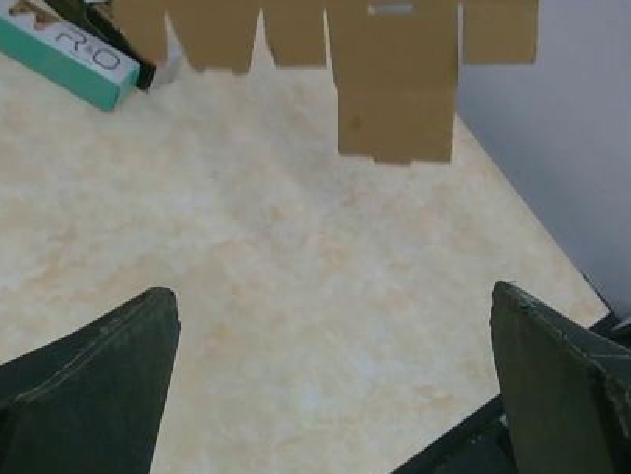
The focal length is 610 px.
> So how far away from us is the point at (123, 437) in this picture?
11 cm.
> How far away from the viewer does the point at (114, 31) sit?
Close to 64 cm.
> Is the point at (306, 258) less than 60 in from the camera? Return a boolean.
True
